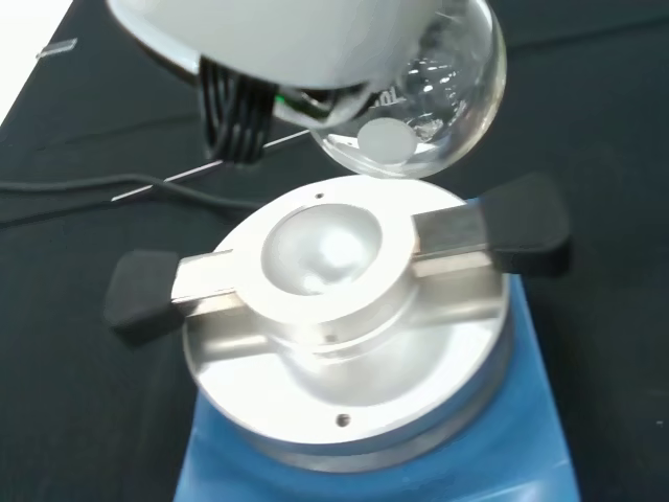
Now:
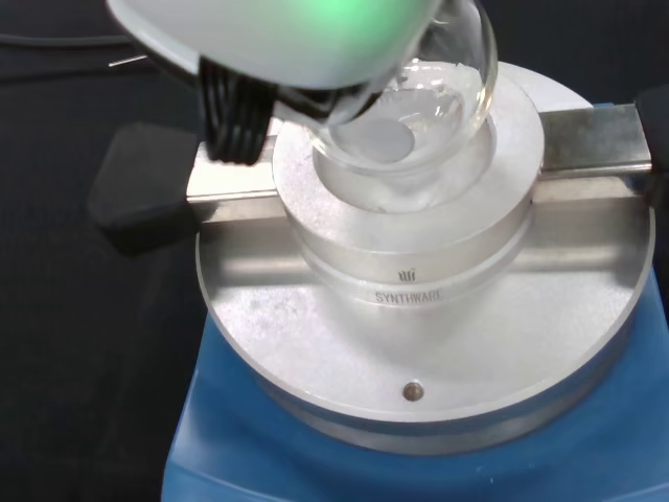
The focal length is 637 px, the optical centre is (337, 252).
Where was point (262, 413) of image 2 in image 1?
[243, 458]
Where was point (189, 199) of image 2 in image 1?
[174, 301]
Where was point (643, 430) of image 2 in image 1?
[522, 435]
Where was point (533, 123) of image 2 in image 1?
[405, 224]
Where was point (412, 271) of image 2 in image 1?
[334, 334]
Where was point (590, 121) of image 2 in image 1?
[445, 218]
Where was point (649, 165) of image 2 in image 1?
[487, 244]
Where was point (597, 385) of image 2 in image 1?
[488, 406]
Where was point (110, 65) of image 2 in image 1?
[112, 200]
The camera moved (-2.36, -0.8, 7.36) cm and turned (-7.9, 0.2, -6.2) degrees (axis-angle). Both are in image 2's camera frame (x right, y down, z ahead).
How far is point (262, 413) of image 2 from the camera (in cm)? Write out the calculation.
Match in image 1: (243, 458)
Lens distortion: small
Without the rotation = (243, 458) rotated by (7.9, -0.2, 6.2) degrees = (227, 354)
Disparity in y = 354 - 413 = -59 px
Pixels from centre = 354 - 252 = 102 px
Depth = (focal length * move down - pixels from centre * move ahead) / disparity = (637 * (-0.8) - 102 * 7.36) / (-59) = (-509.6 - 750.72) / (-59) = -1260.32 / (-59) = 21.4 cm
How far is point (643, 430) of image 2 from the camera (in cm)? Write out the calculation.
Match in image 1: (522, 435)
Lens distortion: small
Without the rotation = (522, 435) rotated by (7.9, -0.2, 6.2) degrees = (498, 361)
Disparity in x = 498 - 643 = -145 px
Pixels from centre = 498 - 337 = 161 px
Depth = (focal length * move right - pixels from centre * move ahead) / disparity = (637 * (-2.36) - 161 * 7.36) / (-145) = (-1503.32 - 1184.96) / (-145) = -2688.28 / (-145) = 18.5 cm
